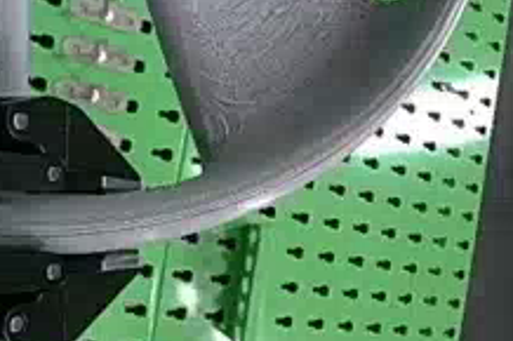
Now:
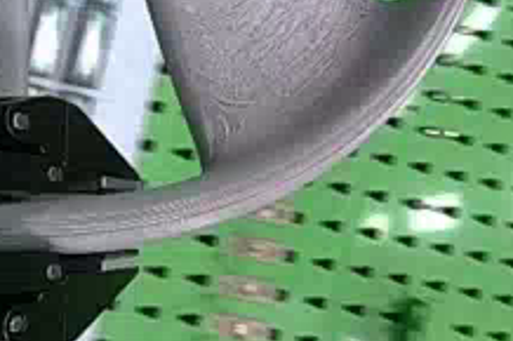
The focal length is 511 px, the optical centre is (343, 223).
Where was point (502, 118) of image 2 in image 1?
hidden
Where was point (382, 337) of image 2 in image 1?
[217, 263]
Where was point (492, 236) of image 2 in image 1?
hidden
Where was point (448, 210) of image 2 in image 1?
hidden
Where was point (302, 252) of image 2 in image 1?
hidden
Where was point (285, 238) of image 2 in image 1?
hidden
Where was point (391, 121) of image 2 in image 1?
hidden
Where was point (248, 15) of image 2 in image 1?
moved
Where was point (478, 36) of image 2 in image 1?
out of view
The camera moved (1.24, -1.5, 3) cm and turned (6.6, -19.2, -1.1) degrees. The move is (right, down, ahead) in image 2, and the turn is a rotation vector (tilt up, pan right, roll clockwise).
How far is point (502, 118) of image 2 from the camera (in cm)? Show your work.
In image 1: hidden, so can't triangulate
Estimated depth ≈ 69.0 cm
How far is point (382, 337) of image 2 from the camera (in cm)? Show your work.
In image 1: (217, 263)
Lens distortion: small
Without the rotation = (217, 263) rotated by (-6.6, 19.2, 1.1) degrees = (389, 321)
Shift in y = 321 - 337 = -16 px
Pixels from centre = 321 - 223 = 98 px
Depth = (focal length × move down - pixels from centre × move ahead) / shift = (511 × (-1.5) - 98 × 3) / (-16) = (-766.5 - 294) / (-16) = -1060.5 / (-16) = 66.3 cm
